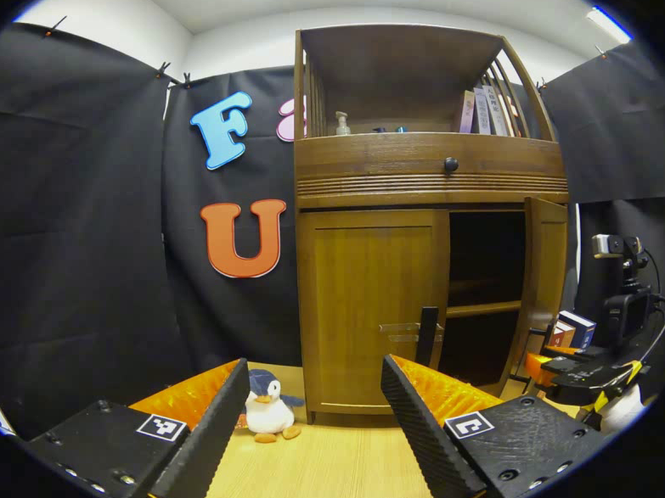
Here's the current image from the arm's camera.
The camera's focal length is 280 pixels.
**Question:** which one closer to camera, the shoe cabinet located at (425, 180) or the toy penguin located at (267, 405)? Answer in JSON.
**Answer:** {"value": "shoe cabinet"}

**Question:** In this image, which is closer: the point at (109, 119) or the point at (289, 379)? Answer in JSON.
**Answer:** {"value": "point at (109, 119)"}

**Question:** how much deeper in the frame is the point at (252, 237) than the point at (417, 67)
I need it in mm. No need to be exact. Answer in JSON.
**Answer:** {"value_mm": 300}

**Question:** Give me the depth of the point at (239, 236). I need it in mm. No need to be exact. Answer in JSON.
**Answer:** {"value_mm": 917}

